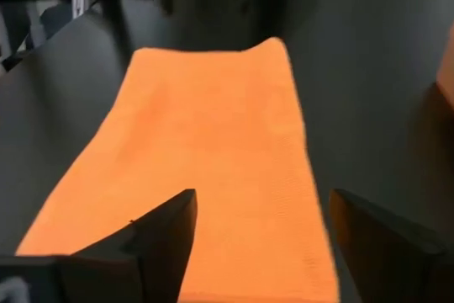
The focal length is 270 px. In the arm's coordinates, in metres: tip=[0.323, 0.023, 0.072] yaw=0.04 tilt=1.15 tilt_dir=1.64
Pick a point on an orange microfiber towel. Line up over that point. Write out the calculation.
Orange microfiber towel: pixel (202, 130)
Going straight down, the gripper lands at: (262, 276)
Error right in the image ~ -0.048 m
Error up in the image ~ 0.136 m
Image right, in the arm's axes = (cos(yaw), sin(yaw)) = (cos(0.04), sin(0.04)) = (0.999, 0.040)
Image up, in the arm's axes = (-sin(yaw), cos(yaw)) = (-0.040, 0.999)
Move = error right * image right + error up * image up = -0.048 * (0.999, 0.040) + 0.136 * (-0.040, 0.999) = (-0.053, 0.134) m
New position = tip + move = (0.323, 0.023) + (-0.053, 0.134) = (0.270, 0.157) m
Length of the move = sqrt((-0.053)**2 + 0.134**2) = 0.144 m
Lined up before moving (within 0.02 m)? 0.144 >= 0.02, so no
